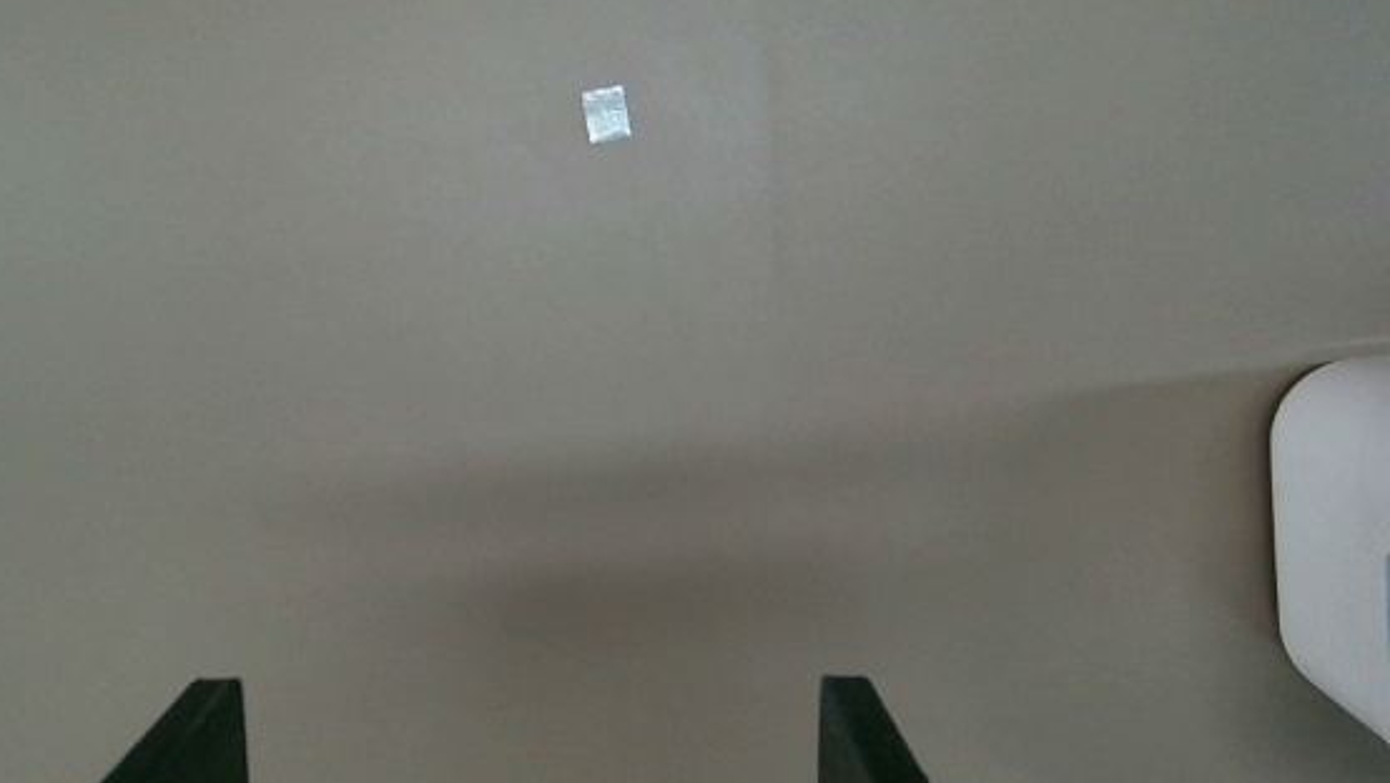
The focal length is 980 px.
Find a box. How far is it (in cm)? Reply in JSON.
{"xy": [1338, 533], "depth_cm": 48.3}
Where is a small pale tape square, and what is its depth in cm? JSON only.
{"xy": [605, 111], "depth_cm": 54.8}
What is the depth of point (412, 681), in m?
0.587
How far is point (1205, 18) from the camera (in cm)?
53.1
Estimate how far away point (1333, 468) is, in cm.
48.7
